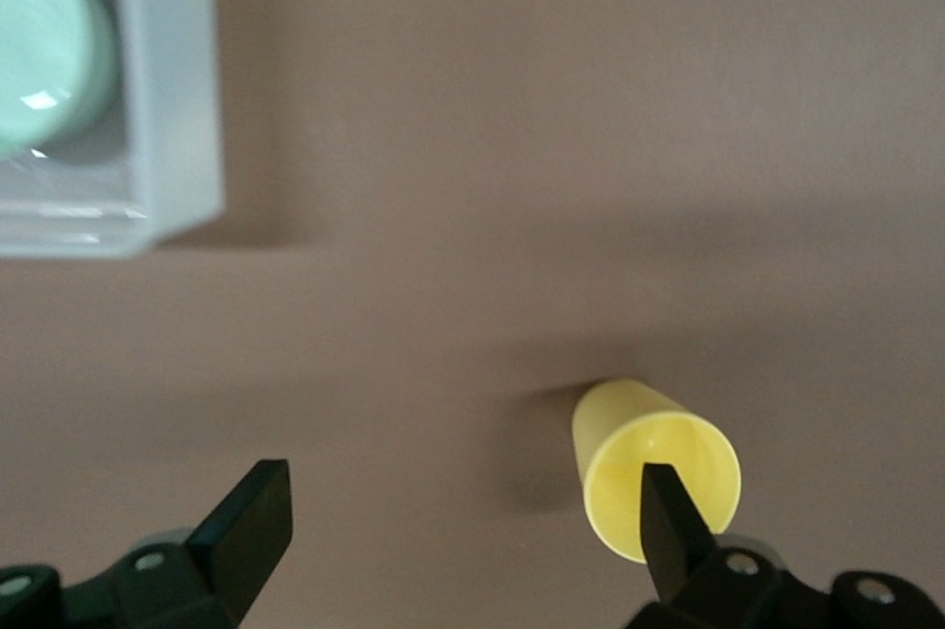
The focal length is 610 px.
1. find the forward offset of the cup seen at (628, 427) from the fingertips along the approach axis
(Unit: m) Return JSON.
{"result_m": 0.106}
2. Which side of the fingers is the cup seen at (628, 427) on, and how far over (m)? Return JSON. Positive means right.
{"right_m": 0.066}
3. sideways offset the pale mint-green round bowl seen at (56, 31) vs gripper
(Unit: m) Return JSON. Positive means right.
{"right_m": -0.221}
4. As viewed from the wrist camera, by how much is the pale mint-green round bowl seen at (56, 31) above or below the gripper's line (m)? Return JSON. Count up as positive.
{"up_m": 0.173}
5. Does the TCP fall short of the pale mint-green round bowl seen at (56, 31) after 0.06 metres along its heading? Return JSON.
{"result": true}
